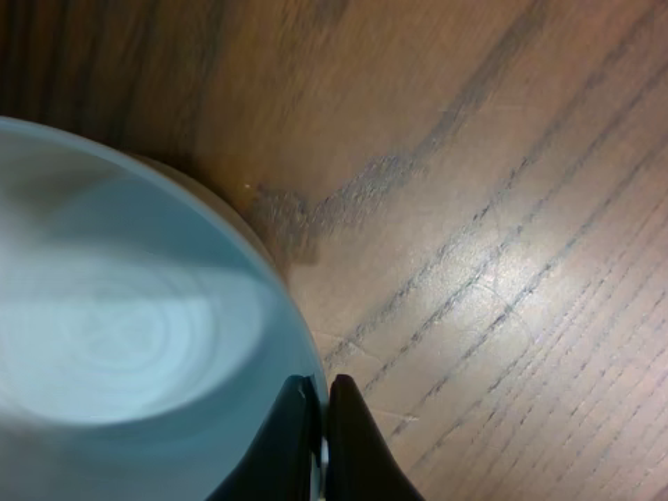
Operator: Need to know the nearer one: point x=262, y=102 or point x=539, y=387.
Robot: point x=262, y=102
Operator: Estimate depth: point x=473, y=255.
Robot: ~127mm
Operator: Where along the depth axis is point x=233, y=408, counting from the camera?
Robot: ~130mm
Operator: Which object, point x=195, y=56 or point x=617, y=285, has more distance to the camera?
Robot: point x=617, y=285
Operator: What's the distance to point x=270, y=217 from the camera position?
Robot: ~117mm
Operator: how far is point x=195, y=56 from point x=233, y=408 in real life
Robot: ~95mm
